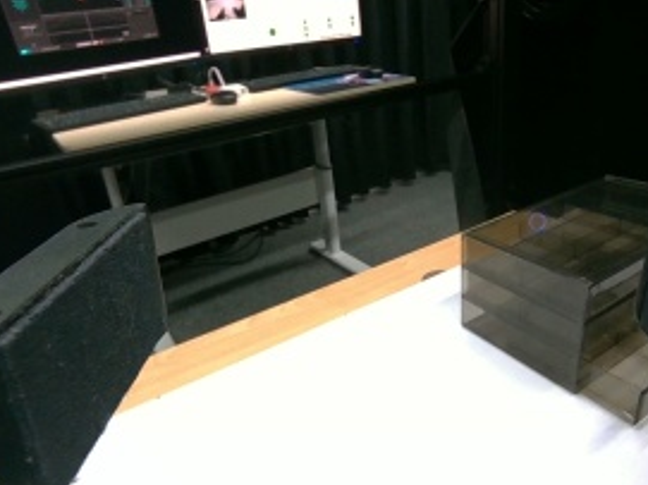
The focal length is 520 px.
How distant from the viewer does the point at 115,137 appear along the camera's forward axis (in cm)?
121.8

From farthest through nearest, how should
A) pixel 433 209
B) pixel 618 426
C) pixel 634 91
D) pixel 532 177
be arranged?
pixel 433 209, pixel 532 177, pixel 634 91, pixel 618 426

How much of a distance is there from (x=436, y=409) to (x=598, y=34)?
3.221 feet

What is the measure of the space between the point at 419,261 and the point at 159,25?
4.211ft

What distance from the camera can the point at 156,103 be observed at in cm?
148.9

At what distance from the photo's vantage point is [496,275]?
446 millimetres

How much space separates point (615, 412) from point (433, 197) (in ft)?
7.750

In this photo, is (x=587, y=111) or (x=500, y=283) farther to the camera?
(x=587, y=111)

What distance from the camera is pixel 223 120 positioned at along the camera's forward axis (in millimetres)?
1267

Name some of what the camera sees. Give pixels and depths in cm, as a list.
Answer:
- box [555,287]: 39.2 cm

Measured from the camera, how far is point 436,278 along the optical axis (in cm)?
60.9

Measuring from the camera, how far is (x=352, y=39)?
6.268ft

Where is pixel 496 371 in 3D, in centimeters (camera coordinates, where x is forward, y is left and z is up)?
(44.6, -15.2, -11.4)

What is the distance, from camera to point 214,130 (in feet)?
3.859

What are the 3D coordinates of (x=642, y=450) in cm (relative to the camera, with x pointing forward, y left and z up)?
(34.9, -22.6, -14.8)

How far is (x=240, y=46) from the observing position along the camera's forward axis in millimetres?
1709

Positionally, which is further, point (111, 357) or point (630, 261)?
point (630, 261)
